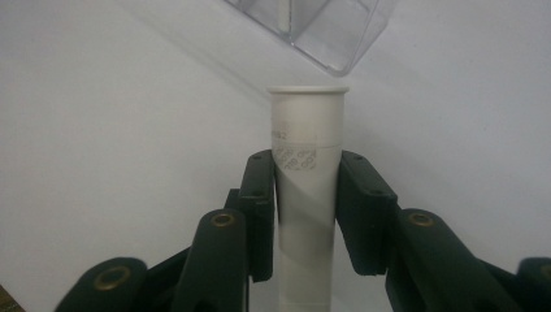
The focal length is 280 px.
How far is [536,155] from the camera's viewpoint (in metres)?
0.169

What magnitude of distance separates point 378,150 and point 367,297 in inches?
3.29

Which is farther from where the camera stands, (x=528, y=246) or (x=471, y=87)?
(x=471, y=87)

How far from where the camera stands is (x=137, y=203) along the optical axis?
16.7 centimetres

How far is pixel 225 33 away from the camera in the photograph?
193mm

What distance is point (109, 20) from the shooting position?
0.198 meters

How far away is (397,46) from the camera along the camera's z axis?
0.617 feet

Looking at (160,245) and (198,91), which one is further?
(198,91)

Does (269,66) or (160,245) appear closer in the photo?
(160,245)

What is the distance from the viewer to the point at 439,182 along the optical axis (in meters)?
0.167

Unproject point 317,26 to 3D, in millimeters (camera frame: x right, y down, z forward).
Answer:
(29, -88, 193)

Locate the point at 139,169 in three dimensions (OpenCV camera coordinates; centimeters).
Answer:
(-8.3, 0.8, 17.2)

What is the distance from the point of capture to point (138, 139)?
17.6 centimetres

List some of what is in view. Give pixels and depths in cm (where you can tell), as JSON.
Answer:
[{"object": "white tube", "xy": [307, 176], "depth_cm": 7.7}, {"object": "clear plastic holder", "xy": [338, 33]}]

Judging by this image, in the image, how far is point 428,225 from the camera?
66mm

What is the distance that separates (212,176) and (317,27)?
12.2 centimetres

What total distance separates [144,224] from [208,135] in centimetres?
6.4

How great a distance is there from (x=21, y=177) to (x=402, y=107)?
0.240m
